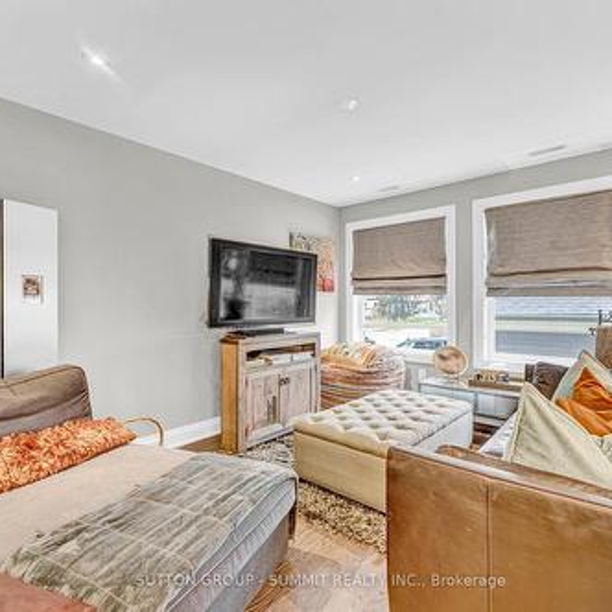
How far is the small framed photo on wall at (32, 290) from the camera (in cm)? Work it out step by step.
Endpoints: (32, 274), (32, 303)
Physical span: about 18.5 cm
Apparent span = 303 - 274 = 29 px
Focal length: about 390 px
Distance from the camera = focal length * physical span / apparent span = 390 * 18.5 / 29 = 248.8 cm
